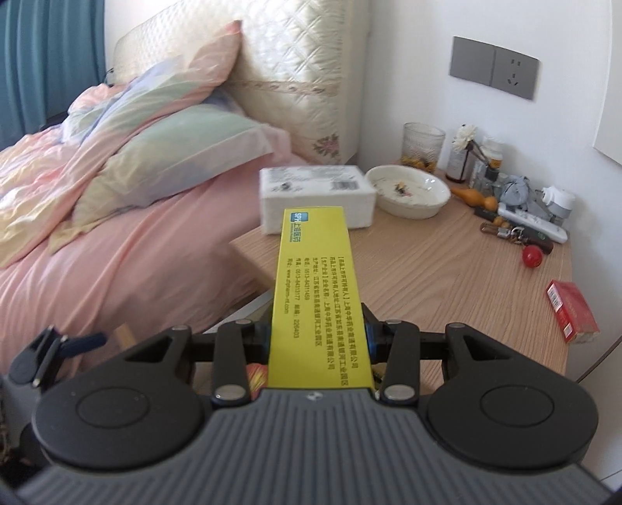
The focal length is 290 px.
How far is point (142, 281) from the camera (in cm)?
34.9
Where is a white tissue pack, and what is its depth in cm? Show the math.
Pixel: (283, 186)
Edge pixels: (260, 201), (375, 195)
Size in the image = sqrt((375 - 260)^2 + (201 - 195)^2) = 115 px
Real size ≈ 13.5 cm
Depth = focal length * real size / size in the image = 290 * 13.5 / 115 = 34.0 cm
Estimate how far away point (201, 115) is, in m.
0.458
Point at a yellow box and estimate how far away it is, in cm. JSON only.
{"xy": [318, 342], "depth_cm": 9.9}
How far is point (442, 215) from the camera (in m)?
0.411
